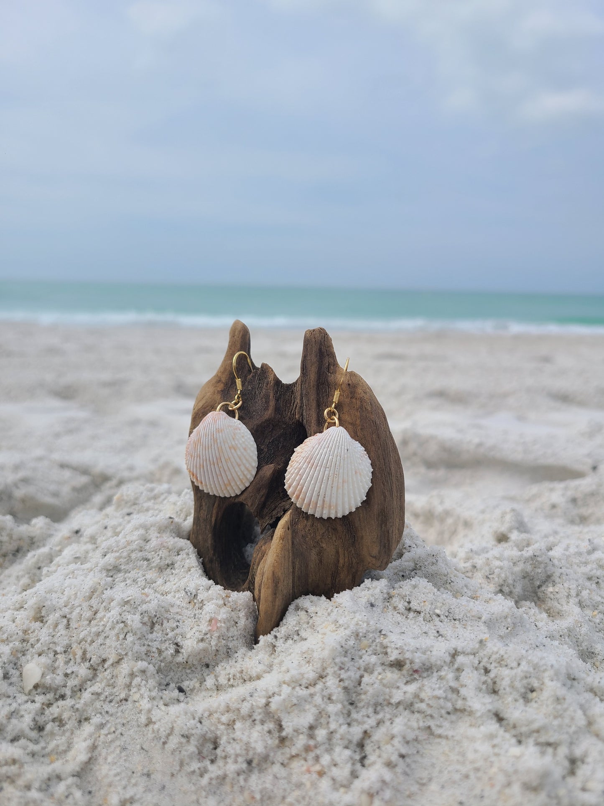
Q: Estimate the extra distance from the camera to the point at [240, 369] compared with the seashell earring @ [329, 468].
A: From the viewpoint, the point at [240, 369] is farther than the seashell earring @ [329, 468] by approximately 0.043 meters.
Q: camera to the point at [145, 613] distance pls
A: Along the camera's viewing axis, the point at [145, 613] is 0.198 meters out.
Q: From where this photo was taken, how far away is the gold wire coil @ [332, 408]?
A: The z-distance from the camera to the gold wire coil @ [332, 408] is 0.211 meters.
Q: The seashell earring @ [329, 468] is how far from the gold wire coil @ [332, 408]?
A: As the crow flies, the gold wire coil @ [332, 408] to the seashell earring @ [329, 468] is 0.025 meters.
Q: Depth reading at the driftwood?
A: From the viewpoint of this photo, the driftwood is 0.222 meters away.
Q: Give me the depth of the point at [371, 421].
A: The point at [371, 421] is at a depth of 0.206 meters.
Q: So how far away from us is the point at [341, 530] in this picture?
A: Seen from the camera, the point at [341, 530] lies at a depth of 0.202 meters.
